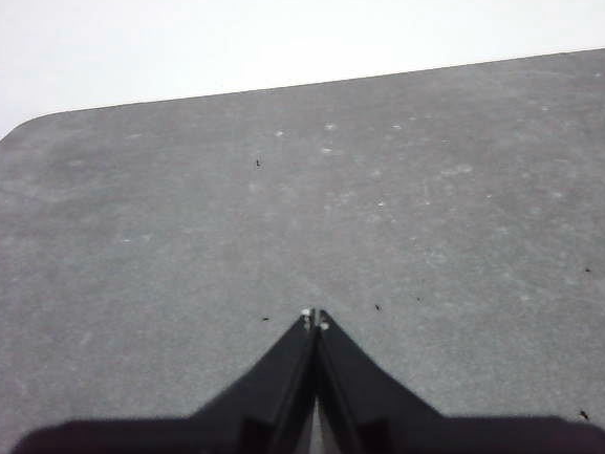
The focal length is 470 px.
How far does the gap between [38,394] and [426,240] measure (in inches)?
10.85

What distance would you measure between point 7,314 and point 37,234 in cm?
10.8

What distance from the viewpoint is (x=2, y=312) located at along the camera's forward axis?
34.1cm

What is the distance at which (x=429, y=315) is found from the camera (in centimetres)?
29.8

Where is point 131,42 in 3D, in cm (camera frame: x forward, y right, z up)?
(69.1, -24.3, 26.3)

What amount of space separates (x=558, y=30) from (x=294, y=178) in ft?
1.816

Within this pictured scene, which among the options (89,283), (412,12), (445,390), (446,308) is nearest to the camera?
(445,390)

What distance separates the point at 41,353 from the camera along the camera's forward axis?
30.4 cm

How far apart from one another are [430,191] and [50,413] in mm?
332

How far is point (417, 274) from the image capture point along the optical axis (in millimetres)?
333

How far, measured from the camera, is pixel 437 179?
44.7cm

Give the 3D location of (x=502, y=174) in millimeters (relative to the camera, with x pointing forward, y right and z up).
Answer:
(443, 187, 49)

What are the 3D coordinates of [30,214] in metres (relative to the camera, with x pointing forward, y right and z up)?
(0.463, -0.259, 0.012)

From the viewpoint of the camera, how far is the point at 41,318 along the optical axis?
1.091ft

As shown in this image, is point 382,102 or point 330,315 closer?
point 330,315

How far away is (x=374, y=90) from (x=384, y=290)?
0.444 m

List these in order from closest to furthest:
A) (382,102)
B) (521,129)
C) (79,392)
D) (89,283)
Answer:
(79,392), (89,283), (521,129), (382,102)

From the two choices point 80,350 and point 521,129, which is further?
point 521,129

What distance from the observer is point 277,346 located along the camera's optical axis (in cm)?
10.7

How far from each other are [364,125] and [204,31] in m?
0.288

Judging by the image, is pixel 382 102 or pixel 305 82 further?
pixel 305 82

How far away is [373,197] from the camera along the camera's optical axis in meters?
0.429

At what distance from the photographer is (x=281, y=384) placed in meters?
0.090
